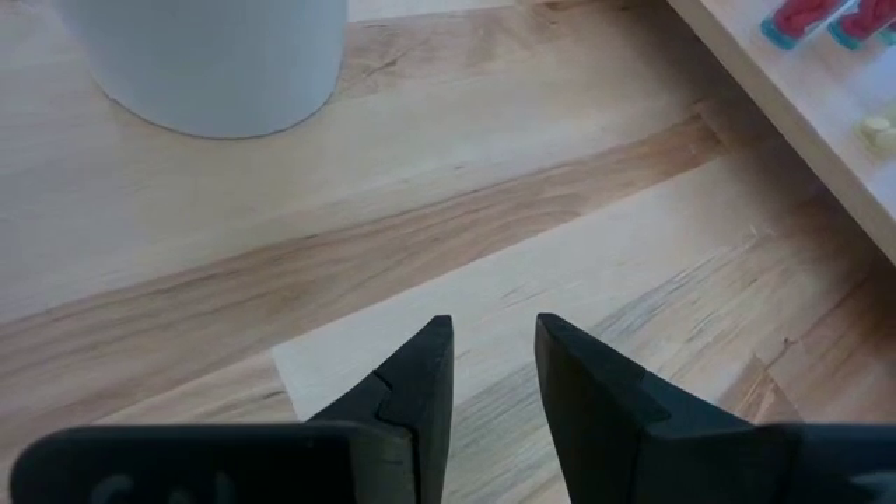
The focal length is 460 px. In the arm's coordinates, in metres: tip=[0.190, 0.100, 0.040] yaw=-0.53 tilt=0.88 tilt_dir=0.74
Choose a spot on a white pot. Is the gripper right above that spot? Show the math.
White pot: pixel (219, 67)
Going straight down, the gripper lands at: (433, 377)
Offset right in the image ≈ -0.079 m
Offset up in the image ≈ 0.076 m
Image right, in the arm's axes = (cos(yaw), sin(yaw)) = (cos(-0.53), sin(-0.53)) = (0.863, -0.506)
Image up, in the arm's axes = (-sin(yaw), cos(yaw)) = (0.506, 0.863)
Move = offset right · image right + offset up · image up = -0.079 · (0.863, -0.506) + 0.076 · (0.506, 0.863) = (-0.030, 0.106) m
New position = tip + move = (0.190, 0.100) + (-0.030, 0.106) = (0.160, 0.206) m
Length of the move = √((-0.030)² + 0.106²) = 0.110 m
Lined up (within 0.02 m)? 0.110 ≥ 0.02, so no
